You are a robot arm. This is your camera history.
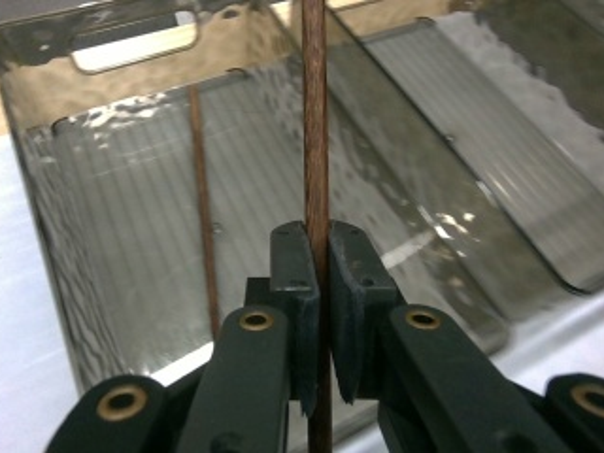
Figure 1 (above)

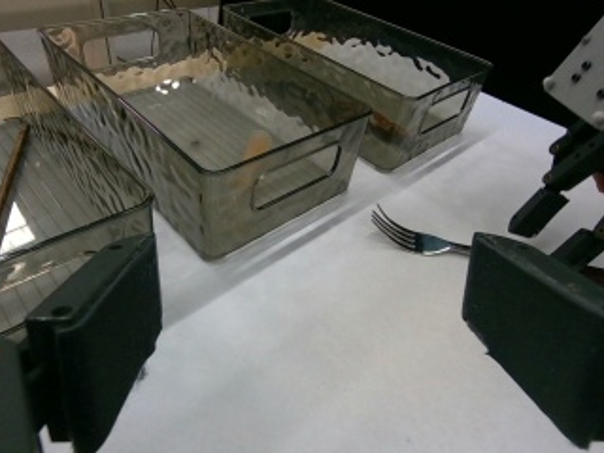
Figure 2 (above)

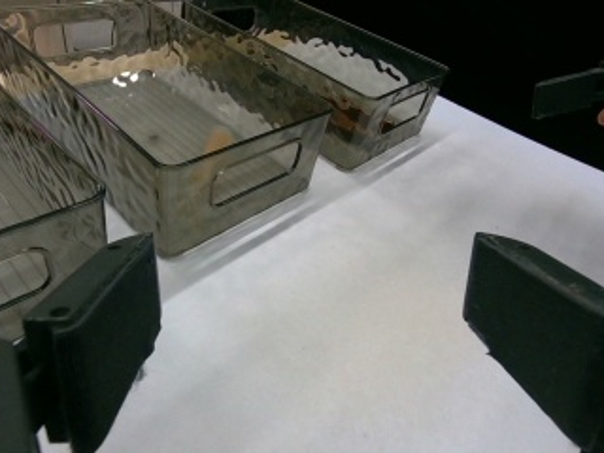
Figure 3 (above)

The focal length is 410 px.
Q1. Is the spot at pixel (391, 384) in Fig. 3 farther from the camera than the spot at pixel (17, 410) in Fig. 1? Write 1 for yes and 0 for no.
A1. 1

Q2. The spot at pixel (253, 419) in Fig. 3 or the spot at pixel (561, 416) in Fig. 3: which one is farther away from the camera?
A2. the spot at pixel (253, 419) in Fig. 3

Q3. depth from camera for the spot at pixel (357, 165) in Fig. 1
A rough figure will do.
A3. approx. 0.22 m

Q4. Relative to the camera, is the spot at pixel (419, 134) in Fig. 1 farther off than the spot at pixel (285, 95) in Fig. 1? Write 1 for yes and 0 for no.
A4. 0

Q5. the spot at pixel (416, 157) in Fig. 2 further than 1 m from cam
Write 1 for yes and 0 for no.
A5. 0

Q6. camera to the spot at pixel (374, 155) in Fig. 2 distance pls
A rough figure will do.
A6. approx. 0.39 m

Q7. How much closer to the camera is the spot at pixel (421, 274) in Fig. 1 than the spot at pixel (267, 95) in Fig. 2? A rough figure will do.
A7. 0.19 m

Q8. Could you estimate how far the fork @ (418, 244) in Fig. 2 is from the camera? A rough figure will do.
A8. approx. 0.32 m

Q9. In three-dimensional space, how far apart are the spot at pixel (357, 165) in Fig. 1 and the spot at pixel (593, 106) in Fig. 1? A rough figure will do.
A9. approx. 0.19 m

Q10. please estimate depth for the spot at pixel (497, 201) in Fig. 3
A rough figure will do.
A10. approx. 0.41 m

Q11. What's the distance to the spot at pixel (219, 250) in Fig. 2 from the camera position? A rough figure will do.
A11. approx. 0.27 m

